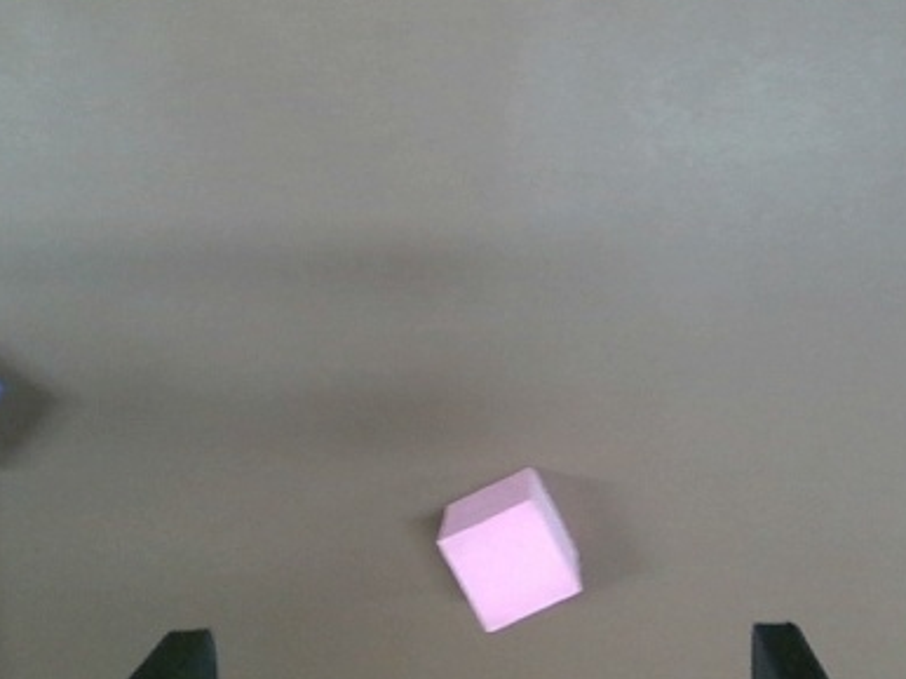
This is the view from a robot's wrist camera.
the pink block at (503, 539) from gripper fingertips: 356 millimeters
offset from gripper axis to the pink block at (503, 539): left: 11 millimeters; down: 111 millimeters
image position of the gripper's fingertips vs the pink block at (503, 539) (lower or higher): lower
